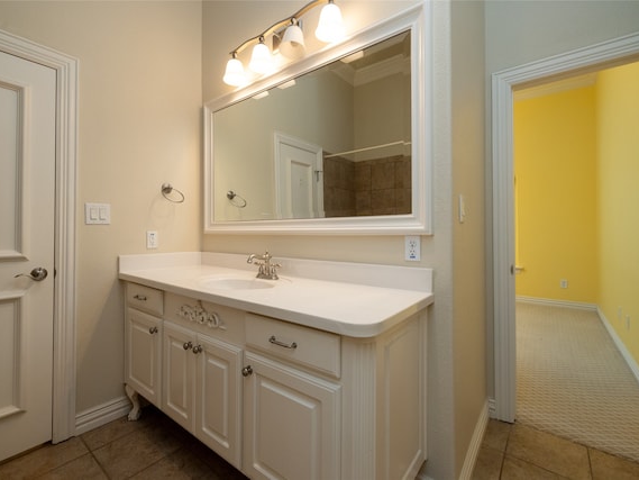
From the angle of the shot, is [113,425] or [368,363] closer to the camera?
[368,363]

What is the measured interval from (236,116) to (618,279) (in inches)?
147

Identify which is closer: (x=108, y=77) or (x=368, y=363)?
(x=368, y=363)

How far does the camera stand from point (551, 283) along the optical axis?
4365 mm

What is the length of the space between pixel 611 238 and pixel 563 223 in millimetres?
1013

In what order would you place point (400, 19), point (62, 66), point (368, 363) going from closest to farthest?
point (368, 363)
point (400, 19)
point (62, 66)

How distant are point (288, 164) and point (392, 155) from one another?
0.66 meters

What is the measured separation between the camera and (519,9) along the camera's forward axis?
1.71 m

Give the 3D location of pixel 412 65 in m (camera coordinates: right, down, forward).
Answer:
(0.38, -0.72, 1.28)

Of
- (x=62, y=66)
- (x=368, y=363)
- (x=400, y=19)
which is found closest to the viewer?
(x=368, y=363)

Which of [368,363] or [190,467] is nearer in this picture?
[368,363]

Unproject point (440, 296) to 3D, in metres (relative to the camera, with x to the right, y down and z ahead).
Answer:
(0.48, 0.22, 1.22)

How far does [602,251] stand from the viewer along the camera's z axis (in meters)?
3.75

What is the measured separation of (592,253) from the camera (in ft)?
13.4

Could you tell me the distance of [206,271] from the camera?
188 centimetres

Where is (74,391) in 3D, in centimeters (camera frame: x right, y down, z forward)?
(-130, 80, 163)

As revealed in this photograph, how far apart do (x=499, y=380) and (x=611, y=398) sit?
0.89 metres

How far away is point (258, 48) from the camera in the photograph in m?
1.74

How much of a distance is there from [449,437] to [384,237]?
83 centimetres

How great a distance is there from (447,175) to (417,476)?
4.00 feet

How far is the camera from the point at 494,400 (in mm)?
1814

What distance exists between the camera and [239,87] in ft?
6.50

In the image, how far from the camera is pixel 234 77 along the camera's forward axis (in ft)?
6.20
